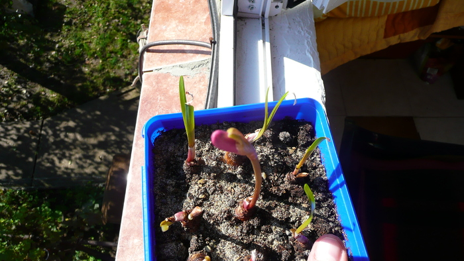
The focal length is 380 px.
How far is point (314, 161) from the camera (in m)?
0.312
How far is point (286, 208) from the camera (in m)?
0.298
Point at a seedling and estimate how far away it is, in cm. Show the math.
Pixel: (244, 150)
Edge pixels: (230, 128), (250, 216)
Size in pixels = √((250 - 230)² + (216 - 128)²) = 90 px
True size ≈ 5.2 cm
Depth = focal length · true size / size in pixels = 380 · 5.2 / 90 = 22.0 cm
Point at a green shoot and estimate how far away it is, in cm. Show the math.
Pixel: (187, 120)
Edge pixels: (181, 76), (193, 160)
Size in pixels = √((193 - 181)² + (160 - 76)²) = 85 px
True size ≈ 5.9 cm
Depth = focal length · true size / size in pixels = 380 · 5.9 / 85 = 26.4 cm
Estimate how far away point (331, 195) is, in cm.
29.5
